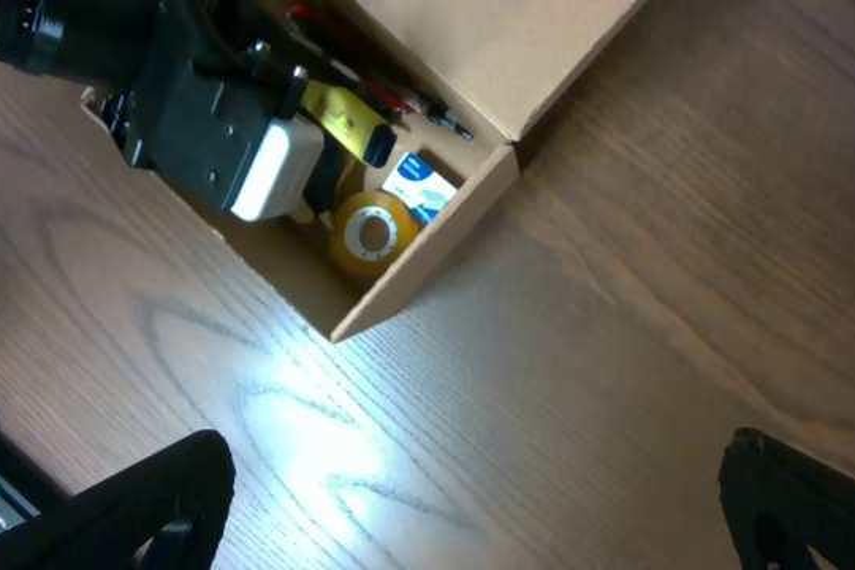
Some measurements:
fingertips to the yellow highlighter at (x=352, y=121) along approach axis = 8.3 inches.
delta to the box at (x=496, y=53) (gripper frame) = Right 0.4 inches, up 2.7 inches and forward 7.4 inches.
remaining stroke from fingertips to the tape roll at (x=376, y=211) = 9.8 inches.
